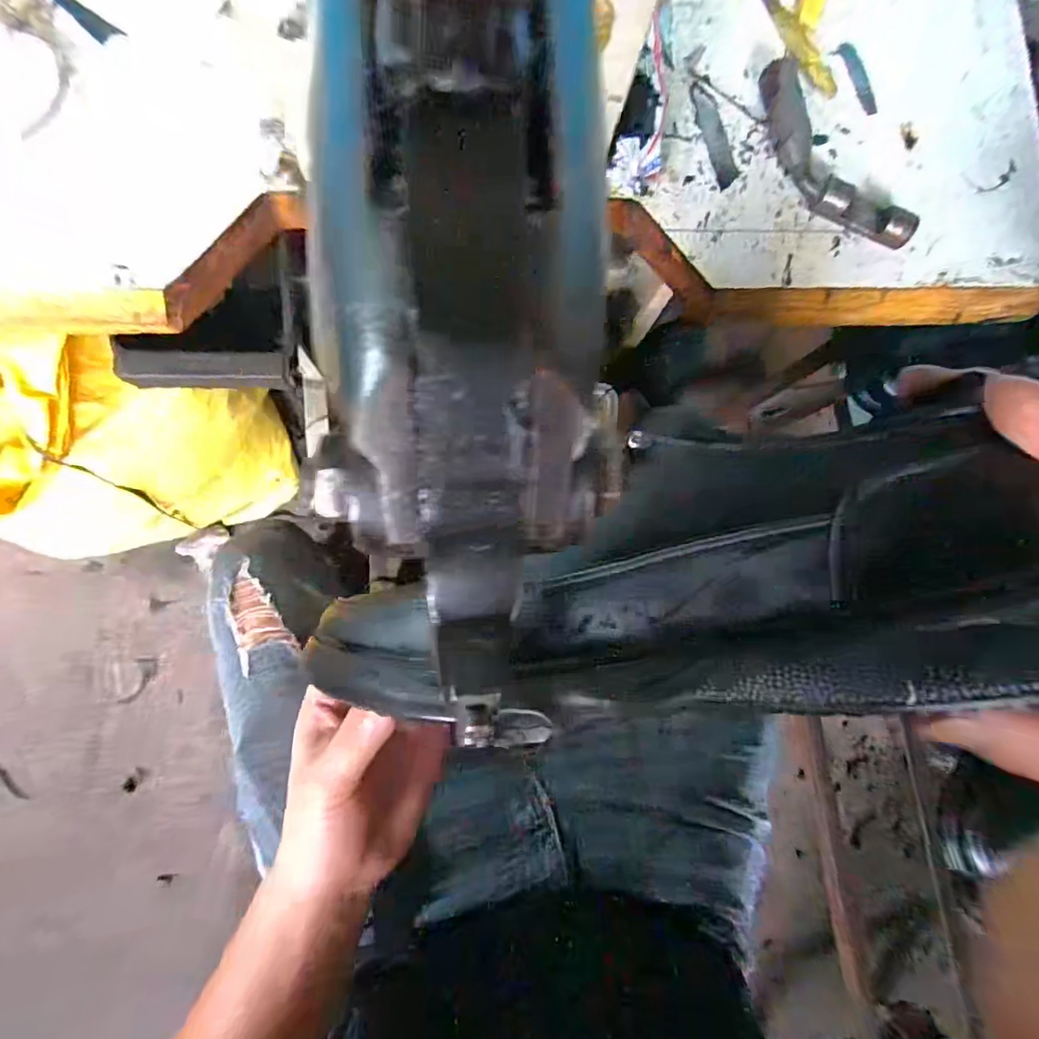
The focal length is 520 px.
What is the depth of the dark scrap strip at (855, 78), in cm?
41.4
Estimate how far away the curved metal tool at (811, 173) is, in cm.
38.7
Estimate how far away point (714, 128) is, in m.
0.39
